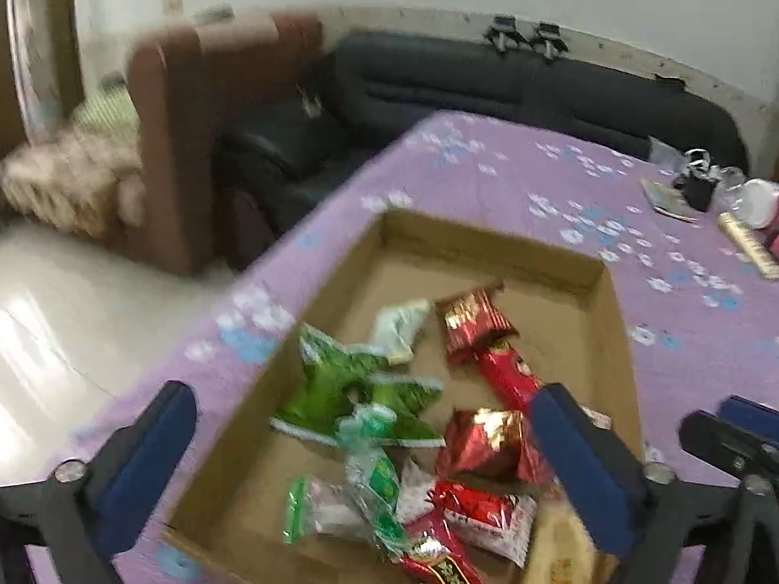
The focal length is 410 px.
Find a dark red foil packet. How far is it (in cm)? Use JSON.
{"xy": [471, 319], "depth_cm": 25.1}
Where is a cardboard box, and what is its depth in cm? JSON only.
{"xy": [560, 301], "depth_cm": 31.1}
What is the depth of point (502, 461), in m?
0.17
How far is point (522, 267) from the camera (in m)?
0.33
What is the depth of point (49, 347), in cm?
116.0
